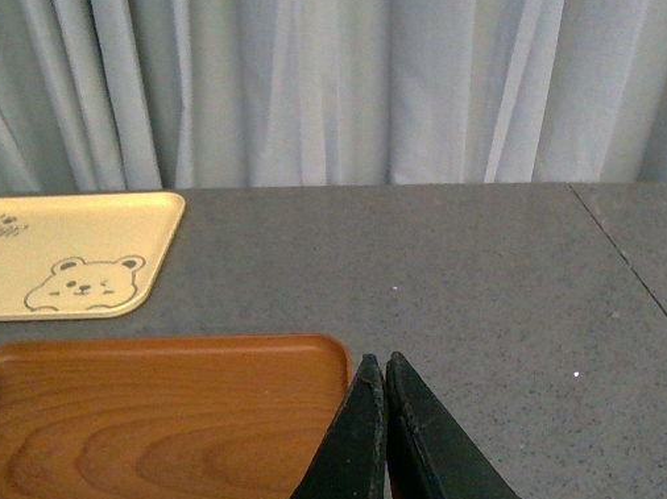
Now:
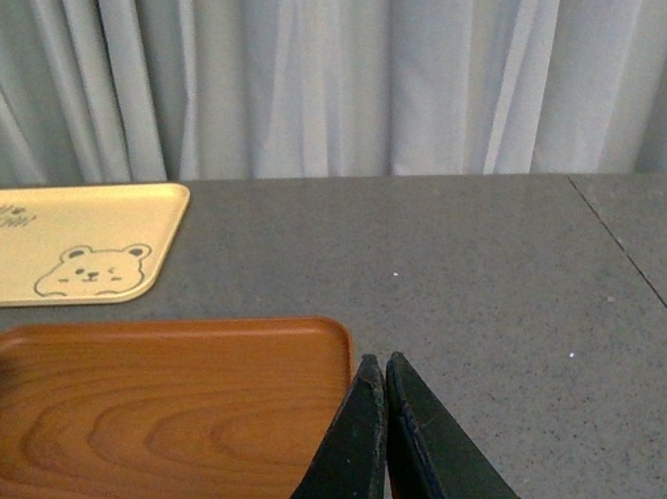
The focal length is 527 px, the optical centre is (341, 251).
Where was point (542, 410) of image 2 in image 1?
[546, 433]
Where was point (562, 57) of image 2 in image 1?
[564, 65]
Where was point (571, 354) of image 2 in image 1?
[576, 373]
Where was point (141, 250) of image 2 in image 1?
[135, 262]
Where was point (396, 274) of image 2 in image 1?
[395, 288]
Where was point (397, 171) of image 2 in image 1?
[397, 180]
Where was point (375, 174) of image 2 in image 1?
[374, 183]
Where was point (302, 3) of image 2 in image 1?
[300, 10]
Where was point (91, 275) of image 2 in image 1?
[83, 289]
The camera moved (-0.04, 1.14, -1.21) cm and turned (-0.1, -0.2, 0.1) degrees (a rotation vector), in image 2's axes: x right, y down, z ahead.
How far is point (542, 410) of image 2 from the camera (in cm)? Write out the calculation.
Same point in image 1: (546, 433)
Lens distortion: small
Corrected for the turn = (546, 433) rotated by (0.1, 0.2, -0.1) degrees = (548, 432)
Disparity in y = 432 - 410 = 22 px
Pixels from centre = 432 - 251 = 181 px
Depth = (focal length * move down - pixels from centre * move ahead) / disparity = (527 * 1.14 - 181 * (-1.21)) / 22 = (600.78 - (-219.01)) / 22 = 819.79 / 22 = 37.3 cm
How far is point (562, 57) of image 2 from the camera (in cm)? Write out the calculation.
Same point in image 1: (564, 65)
Lens distortion: small
Corrected for the turn = (564, 65) rotated by (0.1, 0.2, -0.1) degrees = (566, 63)
Disparity in y = 63 - 57 = 6 px, too small to triangulate
Depth by eye: about 60.0 cm
